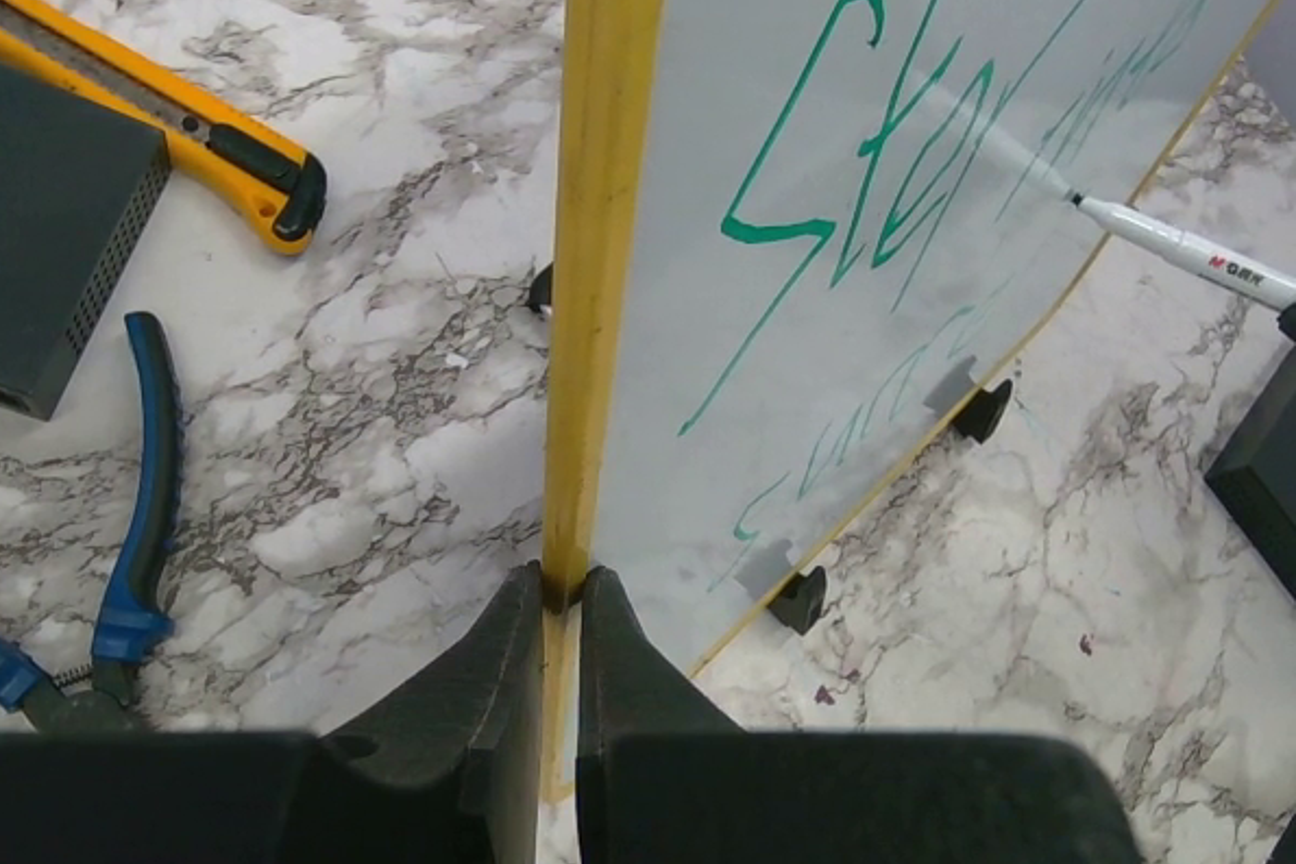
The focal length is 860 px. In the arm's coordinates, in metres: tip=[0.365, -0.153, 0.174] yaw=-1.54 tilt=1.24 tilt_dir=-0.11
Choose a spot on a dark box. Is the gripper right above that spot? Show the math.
Dark box: at (35, 186)
Going straight down, the gripper lands at: (567, 588)
Error right in the picture ≈ -0.132 m
Error up in the picture ≈ 0.140 m
Picture right, in the arm's axes = (cos(yaw), sin(yaw)) = (cos(-1.54), sin(-1.54)) = (0.031, -1.000)
Picture up, in the arm's axes = (-sin(yaw), cos(yaw)) = (1.000, 0.031)
Move = error right * picture right + error up * picture up = -0.132 * (0.031, -1.000) + 0.140 * (1.000, 0.031) = (0.136, 0.136) m
Target = tip + move = (0.365, -0.153) + (0.136, 0.136) = (0.501, -0.017) m
Length of the move = sqrt(0.136^2 + 0.136^2) = 0.192 m
Lined up (within 0.02 m)? 0.192 >= 0.02, so no
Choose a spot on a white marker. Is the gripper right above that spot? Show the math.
White marker: at (1177, 247)
Going straight down, the gripper lands at: (567, 588)
Error right in the picture ≈ 0.187 m
Error up in the picture ≈ 0.114 m
Picture right, in the arm's axes = (cos(yaw), sin(yaw)) = (cos(-1.54), sin(-1.54)) = (0.031, -1.000)
Picture up, in the arm's axes = (-sin(yaw), cos(yaw)) = (1.000, 0.031)
Move = error right * picture right + error up * picture up = 0.187 * (0.031, -1.000) + 0.114 * (1.000, 0.031) = (0.120, -0.183) m
Target = tip + move = (0.365, -0.153) + (0.120, -0.183) = (0.485, -0.336) m
Length of the move = sqrt(0.120^2 + (-0.183)^2) = 0.219 m
Lined up (within 0.02 m)? 0.219 >= 0.02, so no
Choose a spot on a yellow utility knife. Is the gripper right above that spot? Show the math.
Yellow utility knife: at (242, 159)
Going straight down, the gripper lands at: (567, 588)
Error right in the picture ≈ -0.076 m
Error up in the picture ≈ 0.168 m
Picture right, in the arm's axes = (cos(yaw), sin(yaw)) = (cos(-1.54), sin(-1.54)) = (0.031, -1.000)
Picture up, in the arm's axes = (-sin(yaw), cos(yaw)) = (1.000, 0.031)
Move = error right * picture right + error up * picture up = -0.076 * (0.031, -1.000) + 0.168 * (1.000, 0.031) = (0.166, 0.081) m
Target = tip + move = (0.365, -0.153) + (0.166, 0.081) = (0.531, -0.072) m
Length of the move = sqrt(0.166^2 + 0.081^2) = 0.185 m
Lined up (within 0.02 m)? 0.185 >= 0.02, so no
